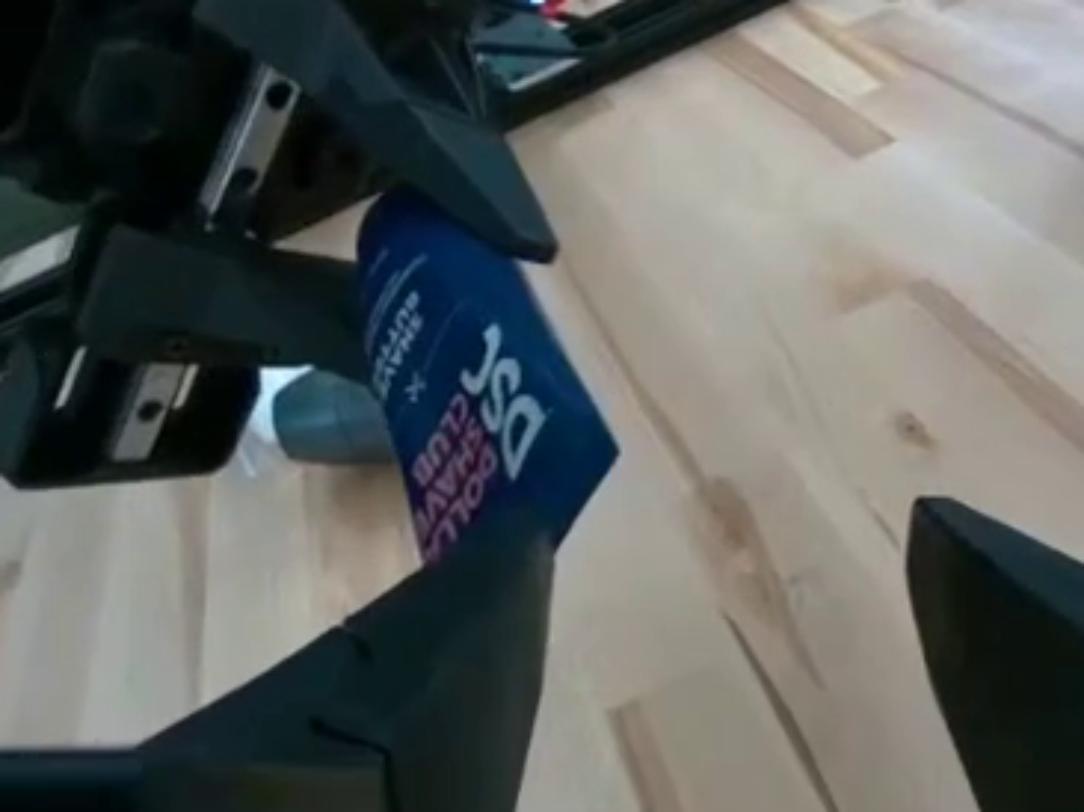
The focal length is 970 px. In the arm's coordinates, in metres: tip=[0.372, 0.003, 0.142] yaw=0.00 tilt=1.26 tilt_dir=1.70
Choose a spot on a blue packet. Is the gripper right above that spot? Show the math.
Blue packet: pixel (502, 437)
Going straight down, the gripper lands: below the picture
Gap right in the picture ≈ -0.029 m
Gap up in the picture ≈ 0.019 m
Picture right, in the arm's axes = (cos(yaw), sin(yaw)) = (cos(0.00), sin(0.00)) = (1.000, 0.000)
Picture up, in the arm's axes = (-sin(yaw), cos(yaw)) = (0.000, 1.000)
Move = gap right · picture right + gap up · picture up = -0.029 · (1.000, 0.000) + 0.019 · (0.000, 1.000) = (-0.029, 0.019) m
New position = tip + move = (0.372, 0.003) + (-0.029, 0.019) = (0.343, 0.022) m
Length of the move = √((-0.029)² + 0.019²) = 0.035 m
Lined up (within 0.02 m)? 0.035 ≥ 0.02, so no
